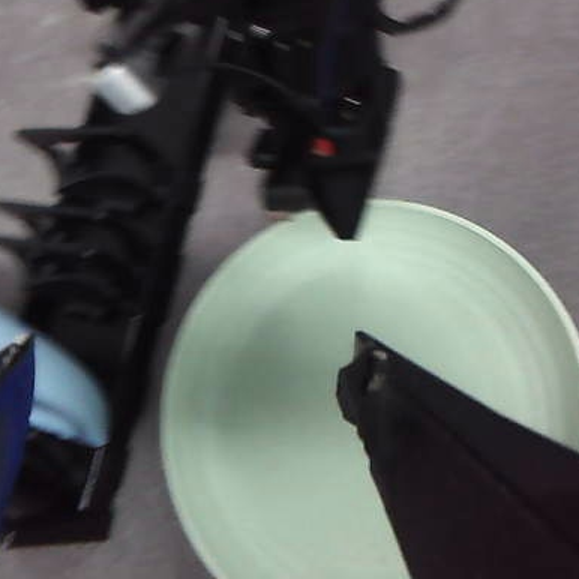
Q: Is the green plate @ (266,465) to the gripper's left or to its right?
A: Right
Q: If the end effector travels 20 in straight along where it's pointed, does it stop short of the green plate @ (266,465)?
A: Nope
